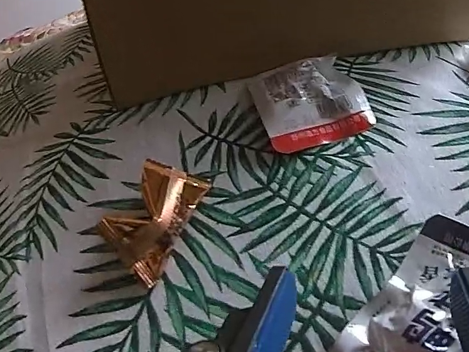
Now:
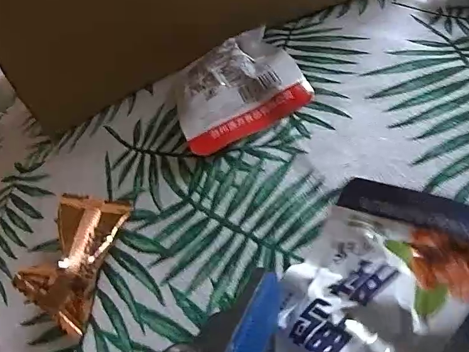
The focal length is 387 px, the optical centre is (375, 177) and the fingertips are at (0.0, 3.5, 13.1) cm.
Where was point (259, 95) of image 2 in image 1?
[333, 114]
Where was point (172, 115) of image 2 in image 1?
[248, 114]
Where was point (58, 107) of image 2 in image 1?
[135, 82]
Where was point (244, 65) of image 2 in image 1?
[323, 86]
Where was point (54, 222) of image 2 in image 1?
[126, 184]
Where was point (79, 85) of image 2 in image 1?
[160, 67]
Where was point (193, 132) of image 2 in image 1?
[275, 133]
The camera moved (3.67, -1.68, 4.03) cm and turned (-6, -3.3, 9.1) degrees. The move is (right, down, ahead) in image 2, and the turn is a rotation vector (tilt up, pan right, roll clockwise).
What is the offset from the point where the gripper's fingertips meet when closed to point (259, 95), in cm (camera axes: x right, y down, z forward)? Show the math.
In image 1: (333, 114)
Lens distortion: small
Without the rotation = (333, 114) rotated by (6, 3.3, -9.1) degrees = (342, 78)
Disparity in x = 342 - 259 = 83 px
Pixels from centre = 342 - 375 = -33 px
Depth = (focal length · move right - pixels from centre · move ahead) / disparity = (387 · 3.67 - (-33) · 4.03) / 83 = (1420.29 - (-132.99)) / 83 = 1553.28 / 83 = 18.7 cm
Right of the camera ≈ -5.9 cm
Down from the camera ≈ -4.2 cm
Offset = (right, down, depth) - fingertips = (-5.9, -4.2, 18.7) - (0.0, 3.5, 13.1) = (-5.9, -7.7, 5.6) cm
Is that point where the fingertips would close? no
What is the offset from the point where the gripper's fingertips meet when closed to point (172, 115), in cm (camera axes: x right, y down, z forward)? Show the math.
In image 1: (248, 114)
Lens distortion: too large to triangulate
Depth ≈ 18.4 cm
Right of the camera ≈ -10.8 cm
Down from the camera ≈ -3.3 cm
Offset = (right, down, depth) - fingertips = (-10.8, -3.3, 18.4) - (0.0, 3.5, 13.1) = (-10.8, -6.8, 5.3) cm
Is that point where the fingertips would close? no
